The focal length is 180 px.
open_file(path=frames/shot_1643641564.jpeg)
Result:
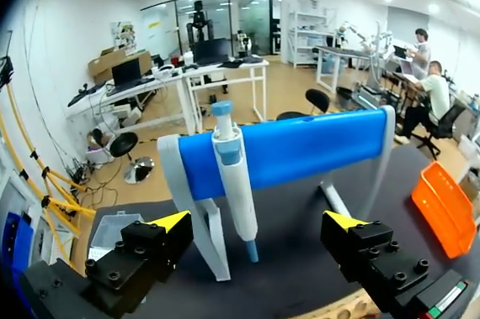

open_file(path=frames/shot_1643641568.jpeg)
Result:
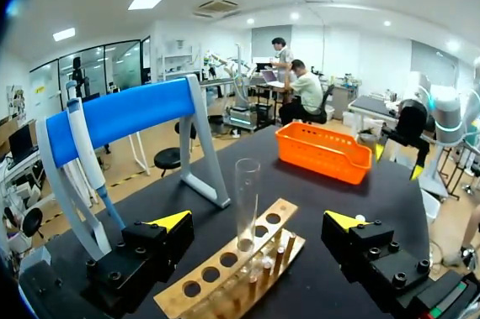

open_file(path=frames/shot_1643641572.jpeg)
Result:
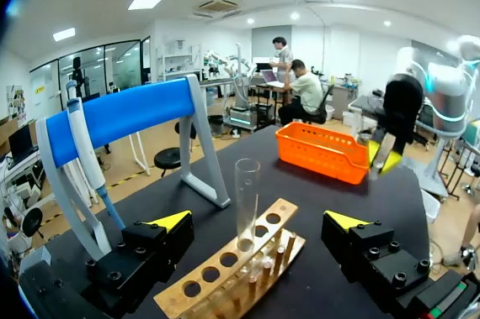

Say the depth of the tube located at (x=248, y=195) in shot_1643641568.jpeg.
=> 5.8 inches, roughly.
